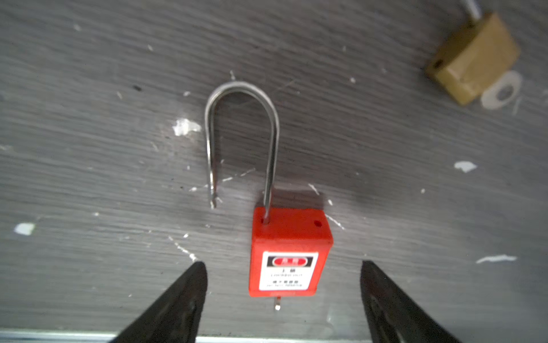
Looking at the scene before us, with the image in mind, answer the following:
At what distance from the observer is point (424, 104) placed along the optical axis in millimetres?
81

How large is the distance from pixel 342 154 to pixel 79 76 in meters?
0.104

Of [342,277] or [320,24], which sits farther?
[342,277]

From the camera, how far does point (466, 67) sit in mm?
65

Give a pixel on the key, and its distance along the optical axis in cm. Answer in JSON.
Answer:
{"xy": [277, 304], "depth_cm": 14.9}

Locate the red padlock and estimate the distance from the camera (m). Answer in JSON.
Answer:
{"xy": [289, 252], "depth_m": 0.091}

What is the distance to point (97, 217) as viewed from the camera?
0.322ft

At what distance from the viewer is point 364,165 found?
94 mm

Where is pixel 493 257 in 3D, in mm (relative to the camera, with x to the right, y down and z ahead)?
(165, 68, 148)

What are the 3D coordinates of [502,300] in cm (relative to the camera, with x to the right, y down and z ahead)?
(22.1, 12.9, 19.2)

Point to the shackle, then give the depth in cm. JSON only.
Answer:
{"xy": [241, 87], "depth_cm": 7.2}

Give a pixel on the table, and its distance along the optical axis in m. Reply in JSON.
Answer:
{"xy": [88, 178], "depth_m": 0.086}

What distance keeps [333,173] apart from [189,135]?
67 millimetres

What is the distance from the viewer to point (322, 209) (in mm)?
107

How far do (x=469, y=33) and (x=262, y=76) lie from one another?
0.232 feet

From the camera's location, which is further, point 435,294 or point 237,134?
point 435,294

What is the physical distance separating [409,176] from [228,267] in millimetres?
121

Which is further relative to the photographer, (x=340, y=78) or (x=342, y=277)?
(x=342, y=277)

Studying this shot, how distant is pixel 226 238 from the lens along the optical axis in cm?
11.4

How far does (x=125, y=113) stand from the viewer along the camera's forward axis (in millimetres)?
73

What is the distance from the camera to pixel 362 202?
0.107 meters
